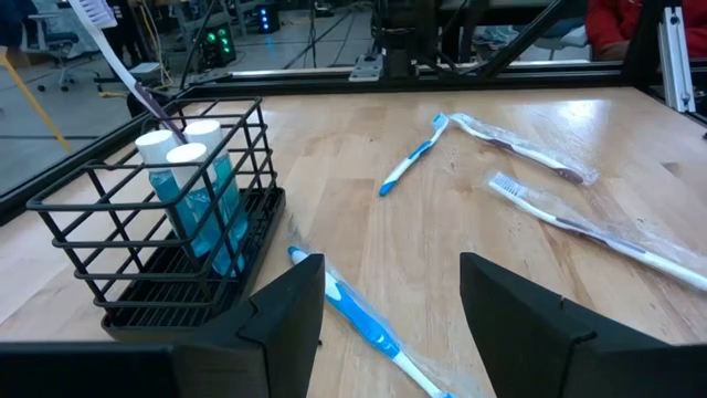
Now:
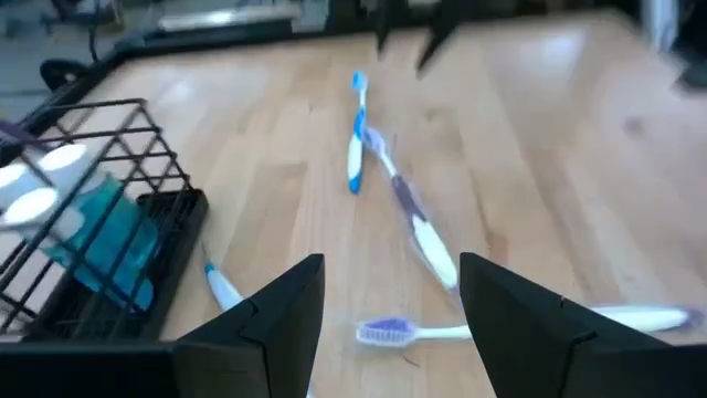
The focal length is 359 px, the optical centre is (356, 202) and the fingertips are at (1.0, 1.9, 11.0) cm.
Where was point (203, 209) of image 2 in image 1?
[284, 205]
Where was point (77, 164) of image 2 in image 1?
[215, 133]
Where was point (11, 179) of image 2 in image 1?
[161, 139]
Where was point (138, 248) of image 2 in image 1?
[239, 226]
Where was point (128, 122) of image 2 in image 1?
[250, 112]
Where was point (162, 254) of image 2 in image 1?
[253, 235]
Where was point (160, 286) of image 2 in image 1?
[253, 259]
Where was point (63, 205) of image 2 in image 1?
[214, 153]
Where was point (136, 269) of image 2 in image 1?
[237, 238]
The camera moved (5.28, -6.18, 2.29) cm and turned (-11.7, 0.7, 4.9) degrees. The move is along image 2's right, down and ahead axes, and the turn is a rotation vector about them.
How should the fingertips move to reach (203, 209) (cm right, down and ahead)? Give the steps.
In image 1: (284, 205)
Lens distortion: small
Without the rotation = (284, 205) rotated by (11.7, -0.7, -4.9) degrees = (275, 137)
Disparity in x = 275 − 203 = 72 px
Pixels from centre = 275 − 356 = -81 px
Depth = (focal length × move right − pixels from centre × move ahead) ÷ disparity = (359 × 5.28 − (-81) × 2.29) ÷ 72 = (1895.52 − (-185.49)) ÷ 72 = 2081.01 ÷ 72 = 28.9 cm
Right of the camera = (x − centre x) × depth ÷ focal length = (203 − 356) × 28.9 ÷ 359 = -12.3 cm
Down from the camera = (y − centre y) × depth ÷ focal length = (209 − 202) × 28.9 ÷ 359 = 0.6 cm
Offset = (right, down, depth) − fingertips = (-12.3, 0.6, 28.9) − (1.0, 1.9, 11.0) = (-13.3, -1.3, 17.9) cm
Between the fingers? no
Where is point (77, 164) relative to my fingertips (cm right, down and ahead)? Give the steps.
In image 1: (215, 133)
Lens distortion: small
Without the rotation = (215, 133) rotated by (11.7, -0.7, -4.9) degrees = (192, 66)
Disparity in x = 192 − 77 = 115 px
Pixels from centre = 192 − 356 = -164 px
Depth = (focal length × move right − pixels from centre × move ahead) ÷ disparity = (359 × 5.28 − (-164) × 2.29) ÷ 115 = (1895.52 − (-375.56)) ÷ 115 = 2271.08 ÷ 115 = 19.7 cm
Right of the camera ≈ -15.5 cm
Down from the camera ≈ -2.1 cm
Offset = (right, down, depth) − fingertips = (-15.5, -2.1, 19.7) − (1.0, 1.9, 11.0) = (-16.5, -4.0, 8.7) cm
Between the fingers? no
